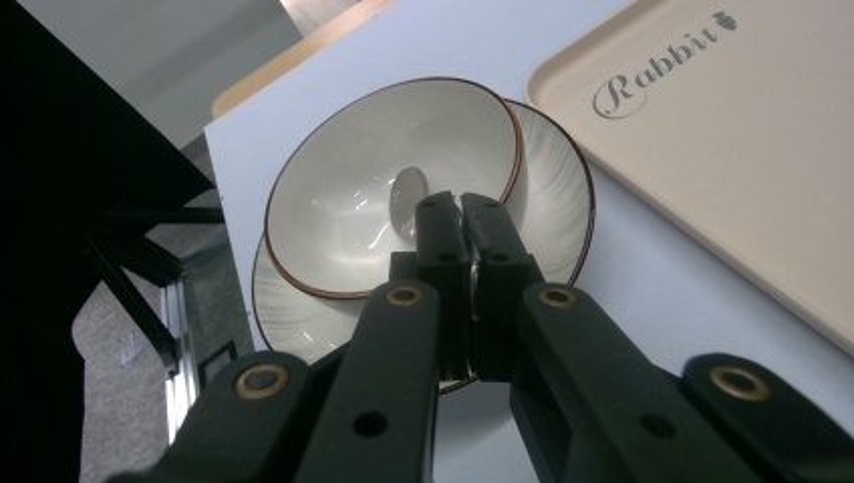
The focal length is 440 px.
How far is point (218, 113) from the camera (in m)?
0.484
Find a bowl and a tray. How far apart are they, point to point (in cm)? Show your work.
Bowl: at (425, 137), depth ≈ 22.1 cm
Tray: at (697, 95), depth ≈ 23.5 cm
Offset across the image ≈ 15.0 cm
Depth offset = 23.5 - 22.1 = 1.4 cm
Straight-line distance = √(offset across the image² + depth offset²) = √(15.0² + 1.4²) = 15.1 cm
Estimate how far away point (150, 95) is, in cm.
153.4
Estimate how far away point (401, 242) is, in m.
0.217
